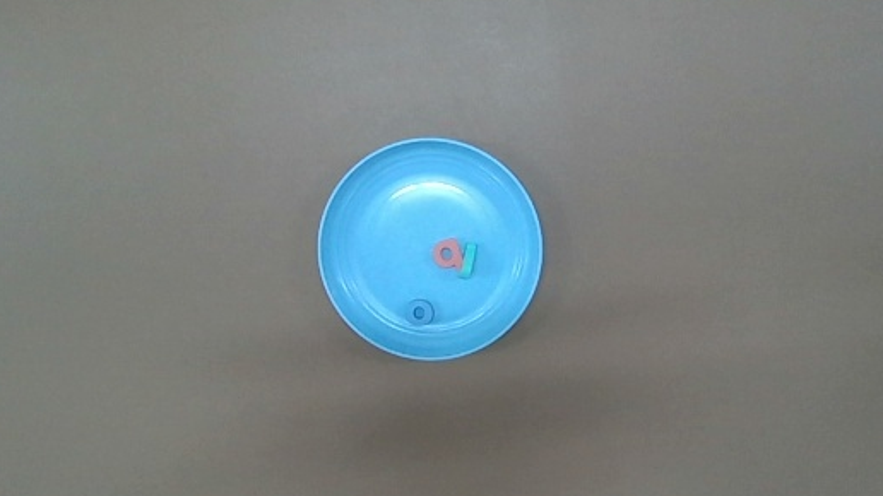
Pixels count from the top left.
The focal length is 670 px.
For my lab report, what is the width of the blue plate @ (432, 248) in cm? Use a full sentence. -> Measured across, the blue plate @ (432, 248) comes to 19.7 centimetres.
